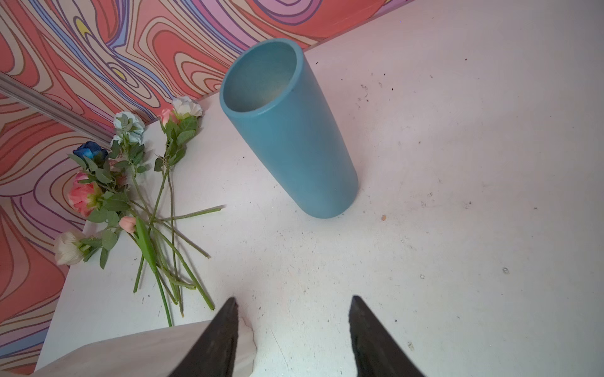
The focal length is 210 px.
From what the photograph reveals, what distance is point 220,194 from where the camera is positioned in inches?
17.20

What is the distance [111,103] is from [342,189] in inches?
30.11

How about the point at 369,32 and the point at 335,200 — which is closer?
the point at 335,200

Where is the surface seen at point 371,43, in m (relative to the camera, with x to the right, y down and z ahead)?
(0.157, -0.265, 0.413)

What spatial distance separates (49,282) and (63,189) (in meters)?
0.244

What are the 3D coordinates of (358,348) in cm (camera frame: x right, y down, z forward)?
(2.7, 5.9, 8.3)

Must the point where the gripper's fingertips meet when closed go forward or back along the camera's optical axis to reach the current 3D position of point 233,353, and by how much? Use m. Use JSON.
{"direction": "back", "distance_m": 0.019}

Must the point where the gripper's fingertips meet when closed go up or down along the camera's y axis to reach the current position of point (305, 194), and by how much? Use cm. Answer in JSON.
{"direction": "up", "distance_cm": 4.3}

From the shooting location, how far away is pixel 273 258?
34.0 cm

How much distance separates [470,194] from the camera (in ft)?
0.864

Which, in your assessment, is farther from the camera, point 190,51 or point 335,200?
point 190,51

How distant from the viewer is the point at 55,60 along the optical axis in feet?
1.752

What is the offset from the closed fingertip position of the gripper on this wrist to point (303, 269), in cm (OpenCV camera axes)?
(1.7, 6.2, 21.9)

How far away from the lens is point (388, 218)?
292 mm

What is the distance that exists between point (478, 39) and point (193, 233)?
0.584 meters

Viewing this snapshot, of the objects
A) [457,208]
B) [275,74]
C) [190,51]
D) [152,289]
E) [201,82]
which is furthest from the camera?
[201,82]

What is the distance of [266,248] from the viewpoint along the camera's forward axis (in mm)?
352

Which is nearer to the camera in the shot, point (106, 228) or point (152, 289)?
point (152, 289)

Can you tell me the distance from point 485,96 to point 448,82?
53 millimetres

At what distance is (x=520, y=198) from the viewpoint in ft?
0.796

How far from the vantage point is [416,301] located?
0.248 meters

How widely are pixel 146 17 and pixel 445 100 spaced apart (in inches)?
23.89

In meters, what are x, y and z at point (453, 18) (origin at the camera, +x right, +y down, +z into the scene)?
(0.276, -0.269, 0.359)

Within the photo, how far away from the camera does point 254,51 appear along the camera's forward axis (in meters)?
0.171

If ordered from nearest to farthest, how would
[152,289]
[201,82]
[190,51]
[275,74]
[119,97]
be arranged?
[275,74]
[152,289]
[190,51]
[201,82]
[119,97]

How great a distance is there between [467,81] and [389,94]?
10.5 cm

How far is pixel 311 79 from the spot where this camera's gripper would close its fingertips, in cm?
14.1
